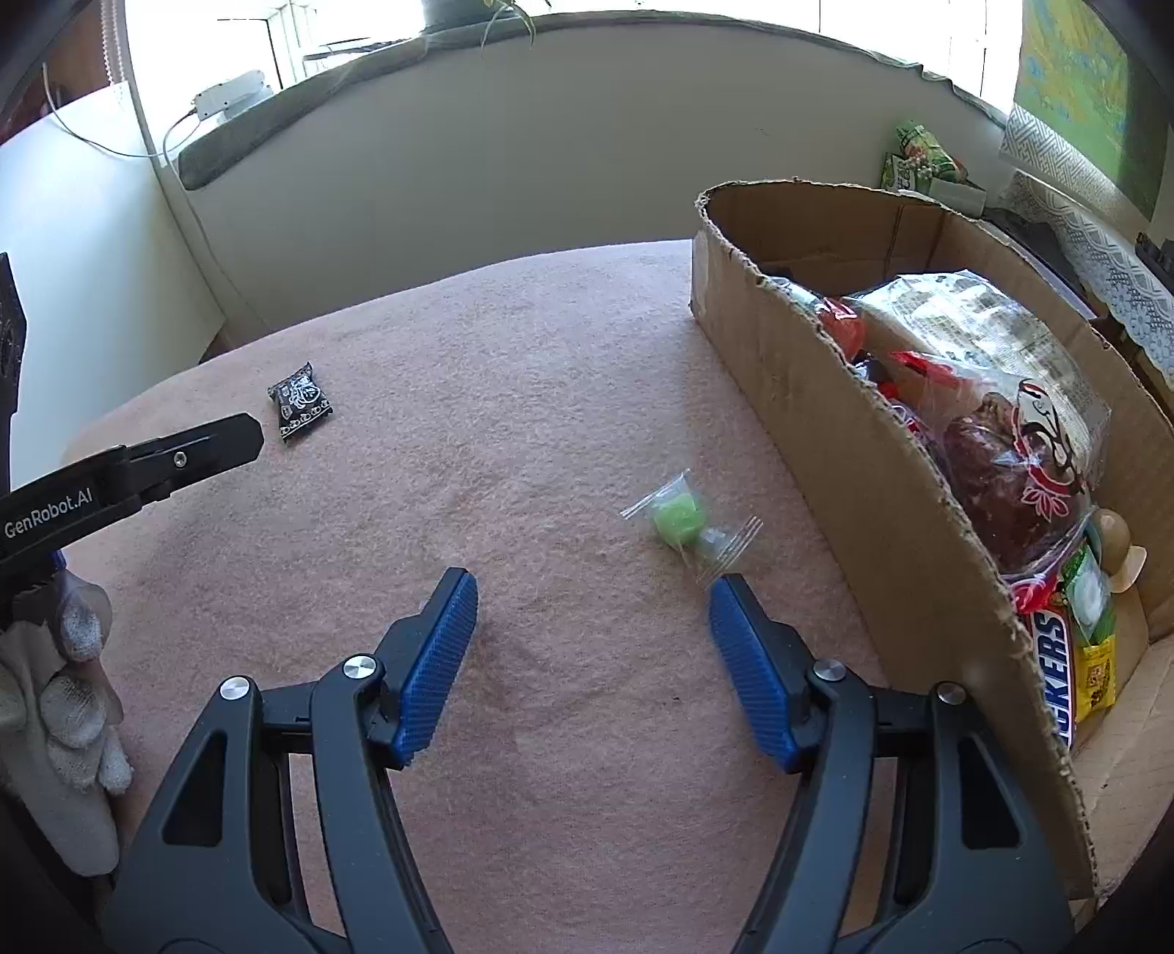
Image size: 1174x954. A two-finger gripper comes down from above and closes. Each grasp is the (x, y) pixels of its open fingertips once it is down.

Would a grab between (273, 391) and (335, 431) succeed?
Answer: No

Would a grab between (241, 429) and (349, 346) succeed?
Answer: Yes

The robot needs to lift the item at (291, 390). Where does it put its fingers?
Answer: [[263, 429], [338, 374]]

